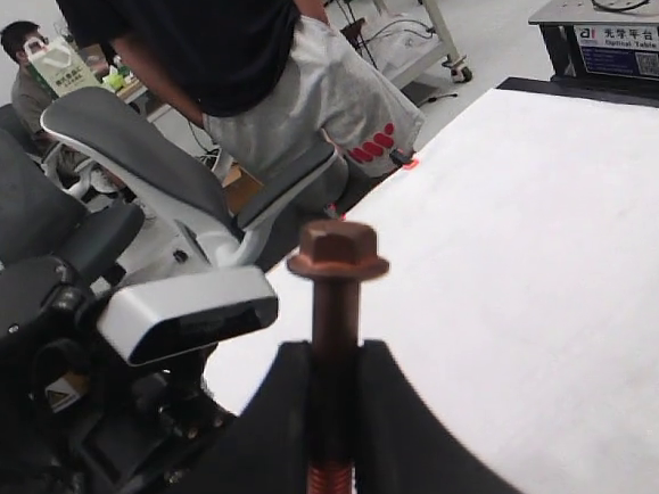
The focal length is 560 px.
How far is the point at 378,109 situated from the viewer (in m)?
1.166

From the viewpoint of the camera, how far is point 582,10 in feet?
2.158

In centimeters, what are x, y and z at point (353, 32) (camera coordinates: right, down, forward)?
(9.7, -86.7, 224.0)

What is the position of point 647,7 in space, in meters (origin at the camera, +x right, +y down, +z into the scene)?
(0.335, -0.253, 0.584)

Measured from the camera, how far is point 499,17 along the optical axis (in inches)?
93.70

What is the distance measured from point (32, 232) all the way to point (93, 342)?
90.18 inches

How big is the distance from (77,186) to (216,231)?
5.802 feet

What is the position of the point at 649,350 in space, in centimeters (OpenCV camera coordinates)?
(21.5, 6.9, 37.8)

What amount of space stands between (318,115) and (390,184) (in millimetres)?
524

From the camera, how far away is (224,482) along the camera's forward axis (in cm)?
7.3

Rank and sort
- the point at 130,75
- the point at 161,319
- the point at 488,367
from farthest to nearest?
the point at 130,75 → the point at 488,367 → the point at 161,319

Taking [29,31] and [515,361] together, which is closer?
[515,361]

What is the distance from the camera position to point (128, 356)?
0.183m

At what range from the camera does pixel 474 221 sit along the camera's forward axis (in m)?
0.574

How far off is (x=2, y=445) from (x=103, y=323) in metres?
0.069

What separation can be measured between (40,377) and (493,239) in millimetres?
425

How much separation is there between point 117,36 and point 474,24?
175.3cm

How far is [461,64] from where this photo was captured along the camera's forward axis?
2.124 meters

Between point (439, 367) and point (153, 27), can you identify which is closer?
point (439, 367)

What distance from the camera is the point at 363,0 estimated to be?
2.743 metres

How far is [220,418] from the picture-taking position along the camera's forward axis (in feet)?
0.673

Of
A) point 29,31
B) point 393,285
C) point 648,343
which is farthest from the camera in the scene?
point 29,31

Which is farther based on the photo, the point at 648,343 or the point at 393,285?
the point at 393,285
